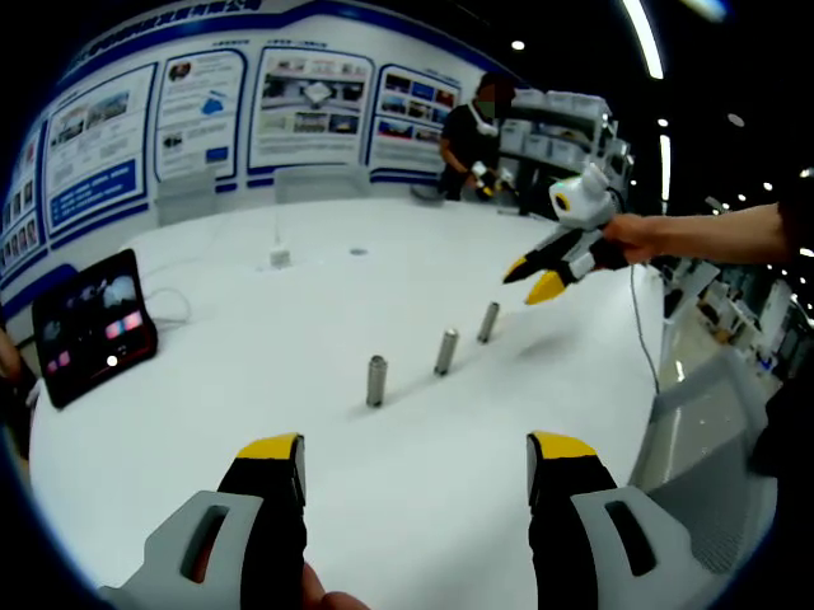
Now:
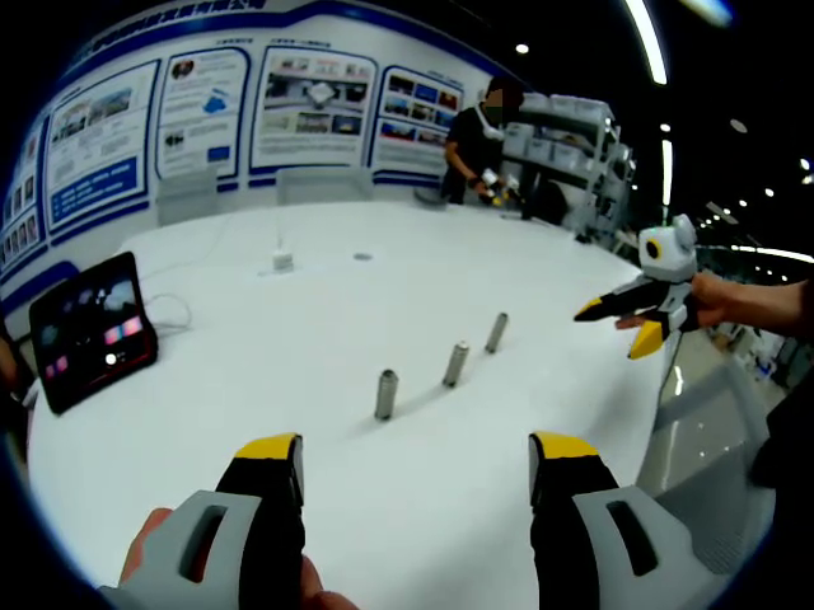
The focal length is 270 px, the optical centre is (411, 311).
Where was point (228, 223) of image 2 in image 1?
[226, 222]
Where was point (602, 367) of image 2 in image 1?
[597, 358]
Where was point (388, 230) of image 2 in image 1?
[384, 226]
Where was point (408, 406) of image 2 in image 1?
[400, 392]
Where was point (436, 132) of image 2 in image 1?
[433, 130]
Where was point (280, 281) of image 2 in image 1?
[277, 276]
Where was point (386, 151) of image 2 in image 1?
[383, 150]
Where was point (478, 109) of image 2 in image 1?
[471, 106]
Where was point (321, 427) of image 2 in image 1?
[315, 417]
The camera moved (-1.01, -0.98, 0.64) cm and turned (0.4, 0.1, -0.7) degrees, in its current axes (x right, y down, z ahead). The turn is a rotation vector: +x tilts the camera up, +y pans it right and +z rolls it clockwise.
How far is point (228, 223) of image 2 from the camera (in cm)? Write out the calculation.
Match in image 1: (226, 222)
Lens distortion: too large to triangulate
Depth ≈ 66.8 cm
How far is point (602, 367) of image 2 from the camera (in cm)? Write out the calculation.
Match in image 1: (597, 358)
Lens distortion: too large to triangulate
Depth ≈ 34.4 cm
